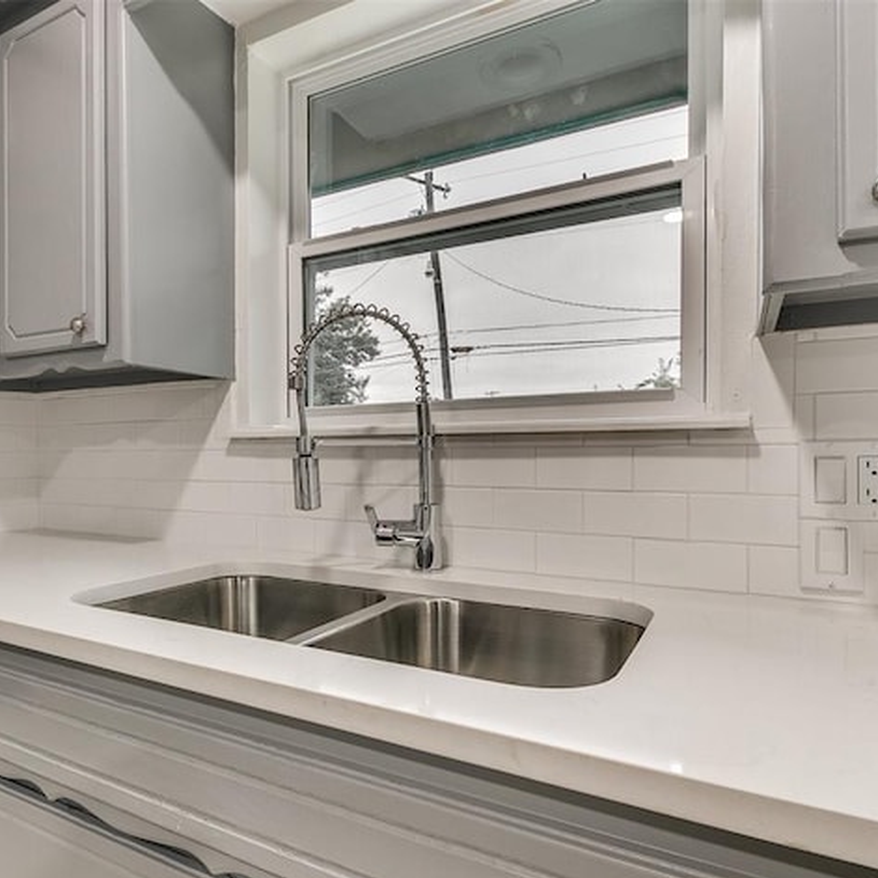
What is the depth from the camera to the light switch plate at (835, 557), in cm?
102.3
